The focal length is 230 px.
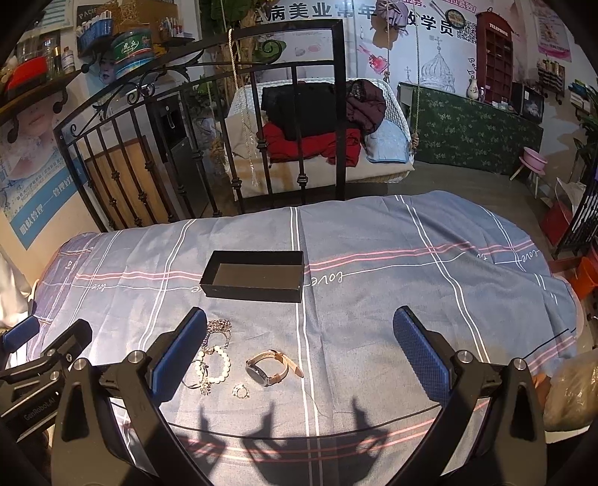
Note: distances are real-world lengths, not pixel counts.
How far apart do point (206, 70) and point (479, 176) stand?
2861 mm

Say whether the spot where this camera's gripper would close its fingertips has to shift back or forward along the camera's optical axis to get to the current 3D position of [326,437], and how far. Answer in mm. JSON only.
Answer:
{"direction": "forward", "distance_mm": 95}

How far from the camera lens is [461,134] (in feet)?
5.30

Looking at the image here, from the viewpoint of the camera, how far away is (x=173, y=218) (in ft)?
2.88

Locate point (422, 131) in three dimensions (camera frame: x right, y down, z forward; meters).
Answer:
(1.131, -1.007, 1.707)

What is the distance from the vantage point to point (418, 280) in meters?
0.41

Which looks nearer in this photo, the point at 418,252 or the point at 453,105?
the point at 418,252

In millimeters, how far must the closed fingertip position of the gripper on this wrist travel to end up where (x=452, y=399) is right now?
96

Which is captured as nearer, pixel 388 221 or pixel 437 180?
pixel 388 221

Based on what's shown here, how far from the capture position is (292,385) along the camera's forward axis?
29.3cm

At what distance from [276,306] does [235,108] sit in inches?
55.96

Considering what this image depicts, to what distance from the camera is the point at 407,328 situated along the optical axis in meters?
0.09

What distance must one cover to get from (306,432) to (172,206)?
0.94 meters

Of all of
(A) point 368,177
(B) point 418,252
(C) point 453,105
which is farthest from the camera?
(C) point 453,105

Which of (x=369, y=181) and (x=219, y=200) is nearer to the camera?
(x=369, y=181)

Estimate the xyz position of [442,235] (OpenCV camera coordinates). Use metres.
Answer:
(0.348, -0.015, 0.479)

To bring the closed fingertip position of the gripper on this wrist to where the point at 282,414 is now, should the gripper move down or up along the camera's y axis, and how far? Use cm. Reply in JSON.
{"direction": "down", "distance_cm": 20.7}

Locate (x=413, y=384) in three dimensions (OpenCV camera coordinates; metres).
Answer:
(0.172, 0.213, 0.264)

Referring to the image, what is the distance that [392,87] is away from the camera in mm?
1803

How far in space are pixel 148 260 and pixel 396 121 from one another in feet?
5.04

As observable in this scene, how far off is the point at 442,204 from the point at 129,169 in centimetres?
110.8

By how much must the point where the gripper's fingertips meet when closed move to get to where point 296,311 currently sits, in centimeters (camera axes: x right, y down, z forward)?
(-0.5, 8.8, 27.0)

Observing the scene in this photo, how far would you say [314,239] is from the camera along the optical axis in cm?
52.0

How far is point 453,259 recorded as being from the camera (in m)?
0.42

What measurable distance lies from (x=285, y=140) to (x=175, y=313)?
107.4 centimetres

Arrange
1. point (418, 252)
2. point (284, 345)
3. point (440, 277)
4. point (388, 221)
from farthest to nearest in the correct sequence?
point (388, 221) > point (418, 252) > point (440, 277) > point (284, 345)

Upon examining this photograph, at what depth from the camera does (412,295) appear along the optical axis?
0.38 meters
